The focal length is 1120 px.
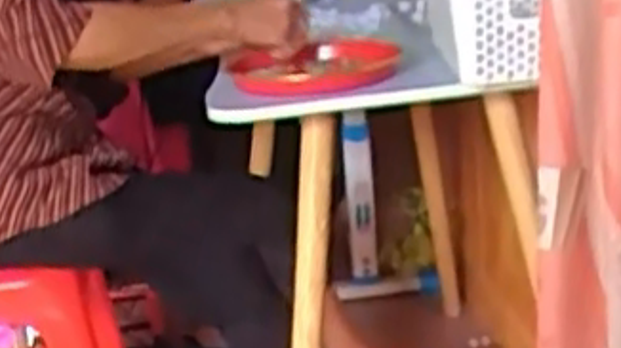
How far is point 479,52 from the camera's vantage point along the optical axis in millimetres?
1515

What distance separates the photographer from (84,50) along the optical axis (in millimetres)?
1352

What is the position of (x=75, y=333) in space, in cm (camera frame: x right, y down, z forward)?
(-34.0, 23.1, 160.3)

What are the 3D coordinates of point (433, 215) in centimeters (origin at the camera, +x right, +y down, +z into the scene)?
(27.3, 9.4, 249.9)

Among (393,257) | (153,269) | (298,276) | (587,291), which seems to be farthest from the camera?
(393,257)

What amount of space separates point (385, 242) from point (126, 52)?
1.340 meters

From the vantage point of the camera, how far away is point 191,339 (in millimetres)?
2237

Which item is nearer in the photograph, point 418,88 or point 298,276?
point 418,88

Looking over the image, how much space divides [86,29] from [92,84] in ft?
1.349

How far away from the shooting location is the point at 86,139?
5.256 feet

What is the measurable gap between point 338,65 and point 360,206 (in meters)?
1.083

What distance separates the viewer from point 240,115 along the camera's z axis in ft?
4.376

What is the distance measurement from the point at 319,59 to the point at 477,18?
21.8 centimetres

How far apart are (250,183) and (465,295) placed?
960 mm

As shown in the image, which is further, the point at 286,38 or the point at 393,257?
the point at 393,257

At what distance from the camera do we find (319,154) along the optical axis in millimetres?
1363

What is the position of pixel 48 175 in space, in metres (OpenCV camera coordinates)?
(-0.349, 0.003, 1.489)

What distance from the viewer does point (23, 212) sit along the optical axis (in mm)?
1475

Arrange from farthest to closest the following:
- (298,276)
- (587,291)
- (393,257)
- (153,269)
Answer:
1. (393,257)
2. (153,269)
3. (298,276)
4. (587,291)

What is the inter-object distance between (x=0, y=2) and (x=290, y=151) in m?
0.453

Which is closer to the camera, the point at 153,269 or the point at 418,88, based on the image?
the point at 418,88

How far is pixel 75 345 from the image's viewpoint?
63.69 inches

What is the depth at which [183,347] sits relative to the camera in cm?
222.7
